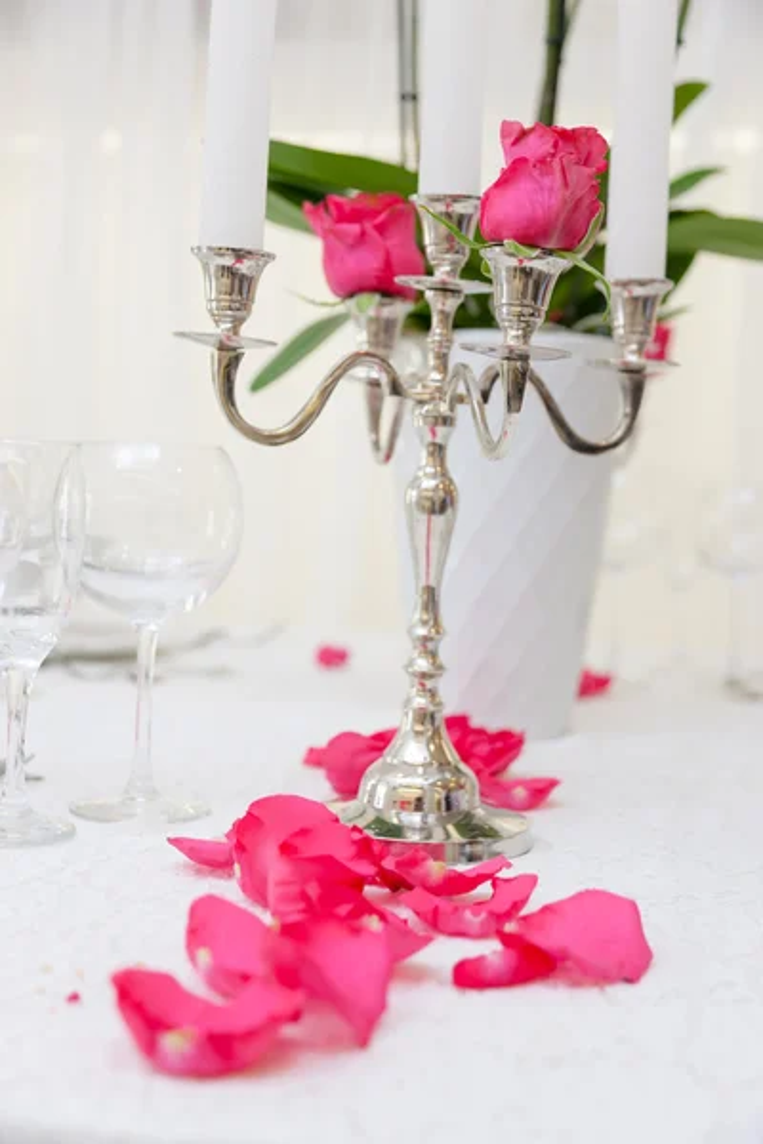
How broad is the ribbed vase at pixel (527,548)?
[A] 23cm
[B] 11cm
[B]
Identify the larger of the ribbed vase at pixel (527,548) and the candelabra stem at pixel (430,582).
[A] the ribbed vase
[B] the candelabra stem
[A]
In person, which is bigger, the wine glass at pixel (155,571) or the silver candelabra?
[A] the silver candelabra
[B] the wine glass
[A]
